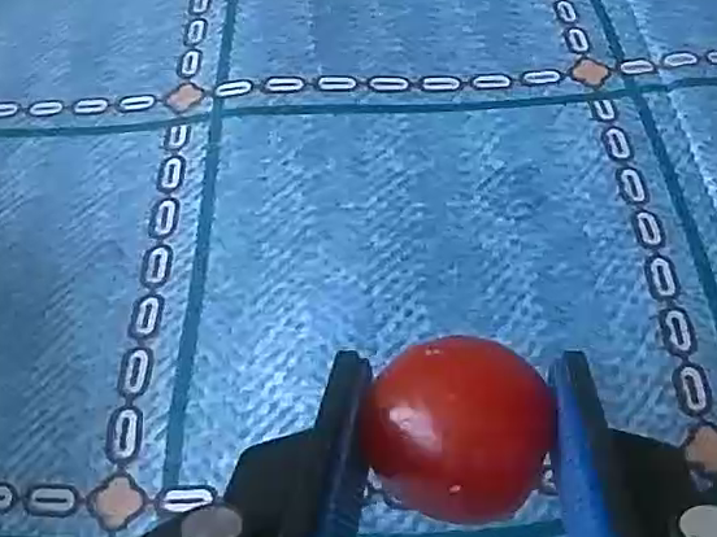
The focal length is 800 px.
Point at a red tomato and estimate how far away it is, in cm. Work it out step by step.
Position in the image: (459, 419)
Endpoints: (372, 384), (540, 468)
Size in pixels = sqrt((540 - 372)**2 + (468 - 384)**2) = 188 px
True size ~ 2.6 cm
Depth = focal length * true size / size in pixels = 800 * 2.6 / 188 = 11.1 cm
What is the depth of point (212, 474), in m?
0.152
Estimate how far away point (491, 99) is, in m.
0.240
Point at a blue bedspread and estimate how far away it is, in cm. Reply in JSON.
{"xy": [185, 116], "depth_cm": 23.0}
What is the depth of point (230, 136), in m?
0.223
